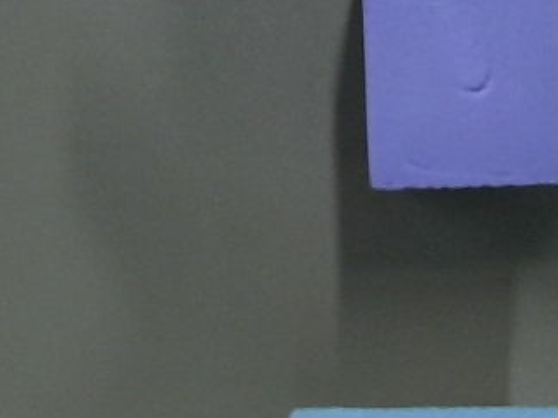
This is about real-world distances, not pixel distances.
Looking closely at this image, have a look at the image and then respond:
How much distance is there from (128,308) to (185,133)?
0.051 metres

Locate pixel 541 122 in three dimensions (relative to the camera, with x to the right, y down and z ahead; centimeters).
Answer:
(5.1, -1.7, 15.1)

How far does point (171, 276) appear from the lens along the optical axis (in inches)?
8.80

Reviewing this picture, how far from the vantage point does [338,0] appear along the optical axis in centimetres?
21.0

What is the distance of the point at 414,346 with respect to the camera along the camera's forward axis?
220 mm

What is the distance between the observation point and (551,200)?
0.212m

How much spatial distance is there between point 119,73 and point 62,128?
21 millimetres

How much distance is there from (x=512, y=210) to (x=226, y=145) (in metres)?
0.080

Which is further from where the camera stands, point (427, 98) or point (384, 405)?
point (384, 405)

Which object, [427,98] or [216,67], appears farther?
[216,67]

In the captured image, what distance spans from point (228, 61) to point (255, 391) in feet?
0.300

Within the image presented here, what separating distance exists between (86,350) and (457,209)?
109 mm

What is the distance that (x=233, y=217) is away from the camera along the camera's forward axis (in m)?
0.220

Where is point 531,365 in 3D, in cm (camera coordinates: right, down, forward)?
(7.0, 4.4, 21.8)

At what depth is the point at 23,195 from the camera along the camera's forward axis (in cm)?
22.4

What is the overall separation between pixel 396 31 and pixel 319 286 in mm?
89

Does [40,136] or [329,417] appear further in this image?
[40,136]

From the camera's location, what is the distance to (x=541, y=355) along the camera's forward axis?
217 mm

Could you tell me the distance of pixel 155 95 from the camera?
0.715ft

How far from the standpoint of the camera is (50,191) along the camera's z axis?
224 mm

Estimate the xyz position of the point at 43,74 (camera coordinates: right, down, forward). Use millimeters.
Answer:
(-62, -36, 220)
